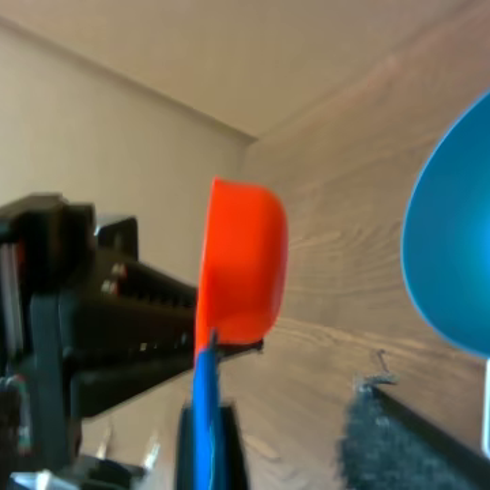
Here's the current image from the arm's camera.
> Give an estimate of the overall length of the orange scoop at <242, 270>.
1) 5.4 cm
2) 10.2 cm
1) 5.4 cm
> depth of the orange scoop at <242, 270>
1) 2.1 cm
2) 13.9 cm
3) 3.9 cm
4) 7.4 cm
2) 13.9 cm
